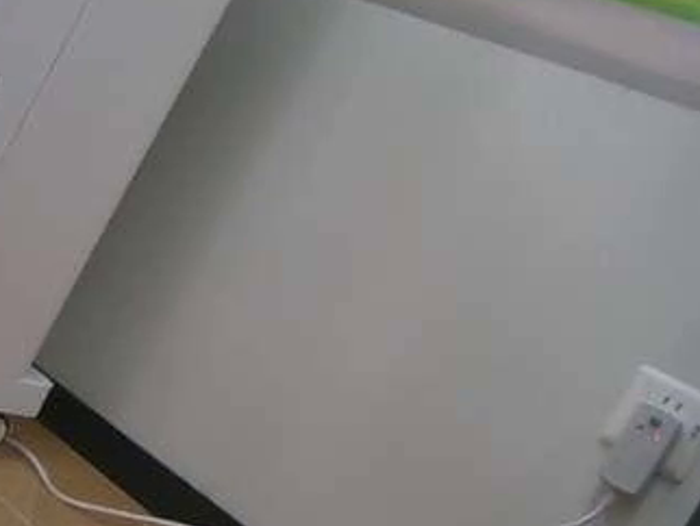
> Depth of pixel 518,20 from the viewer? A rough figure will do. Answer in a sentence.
From the viewpoint of this photo, pixel 518,20 is 1011 mm away.
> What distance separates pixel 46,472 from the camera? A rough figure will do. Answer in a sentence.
The z-distance from the camera to pixel 46,472 is 959 mm.
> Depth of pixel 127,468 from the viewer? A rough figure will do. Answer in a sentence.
Pixel 127,468 appears at a camera distance of 1045 mm.
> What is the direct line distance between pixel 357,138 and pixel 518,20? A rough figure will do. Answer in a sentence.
Pixel 518,20 lies at a distance from pixel 357,138 of about 224 mm.
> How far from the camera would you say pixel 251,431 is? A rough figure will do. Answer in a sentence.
In camera coordinates, pixel 251,431 has a depth of 1000 mm.
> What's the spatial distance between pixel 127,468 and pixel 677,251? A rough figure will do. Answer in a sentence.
The Euclidean distance from pixel 127,468 to pixel 677,251 measures 688 mm.
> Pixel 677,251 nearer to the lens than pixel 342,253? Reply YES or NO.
YES.
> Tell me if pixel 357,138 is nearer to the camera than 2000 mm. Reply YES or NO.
YES.
